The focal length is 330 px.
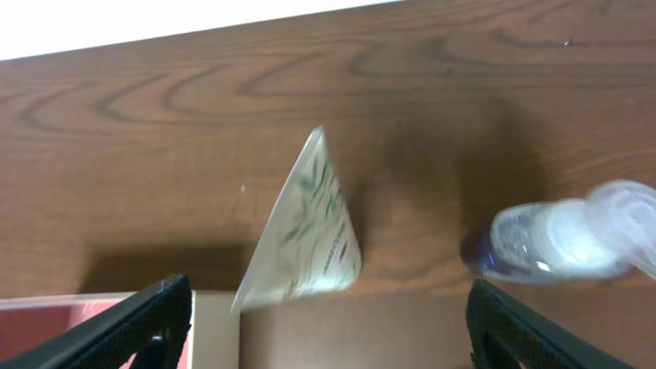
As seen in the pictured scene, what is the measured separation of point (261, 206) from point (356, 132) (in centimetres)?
13.0

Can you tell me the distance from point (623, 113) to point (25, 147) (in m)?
0.702

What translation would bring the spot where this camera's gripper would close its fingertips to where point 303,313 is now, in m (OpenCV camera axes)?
(-0.020, 0.088, 0.219)

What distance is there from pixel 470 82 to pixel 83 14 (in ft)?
1.578

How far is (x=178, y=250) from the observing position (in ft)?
1.159

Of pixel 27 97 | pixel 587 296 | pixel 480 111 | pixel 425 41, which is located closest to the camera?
pixel 587 296

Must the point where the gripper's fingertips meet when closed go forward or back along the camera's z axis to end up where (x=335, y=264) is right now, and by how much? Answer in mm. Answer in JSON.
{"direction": "forward", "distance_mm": 107}

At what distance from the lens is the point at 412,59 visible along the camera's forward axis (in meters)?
0.388

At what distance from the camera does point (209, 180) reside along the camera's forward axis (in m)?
0.375

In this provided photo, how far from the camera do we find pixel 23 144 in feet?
1.423

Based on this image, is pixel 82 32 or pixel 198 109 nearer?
pixel 198 109

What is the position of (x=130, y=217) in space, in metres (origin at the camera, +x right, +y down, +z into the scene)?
(-0.221, 0.040, 0.376)

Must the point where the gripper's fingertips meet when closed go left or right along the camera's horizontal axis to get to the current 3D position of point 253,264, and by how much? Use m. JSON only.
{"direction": "left", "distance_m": 0.027}

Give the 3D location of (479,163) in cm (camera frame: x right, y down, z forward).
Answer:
(15.7, -2.0, 33.7)

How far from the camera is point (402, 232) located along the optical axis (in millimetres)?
325

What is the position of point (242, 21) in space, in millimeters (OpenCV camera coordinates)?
(-110, -215, 440)

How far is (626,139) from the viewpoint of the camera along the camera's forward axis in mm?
324

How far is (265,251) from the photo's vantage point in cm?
13.2

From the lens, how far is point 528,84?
14.08 inches

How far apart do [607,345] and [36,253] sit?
0.576m

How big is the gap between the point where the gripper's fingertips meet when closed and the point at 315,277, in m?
0.086

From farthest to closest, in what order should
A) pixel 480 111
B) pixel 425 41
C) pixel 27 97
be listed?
pixel 27 97 > pixel 425 41 > pixel 480 111

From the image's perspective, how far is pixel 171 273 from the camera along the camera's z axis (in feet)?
1.135

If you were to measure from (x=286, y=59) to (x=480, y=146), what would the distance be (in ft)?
0.816

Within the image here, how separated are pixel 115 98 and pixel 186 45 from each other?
0.383ft

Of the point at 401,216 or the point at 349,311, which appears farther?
the point at 401,216

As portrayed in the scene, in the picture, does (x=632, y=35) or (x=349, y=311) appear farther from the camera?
(x=632, y=35)
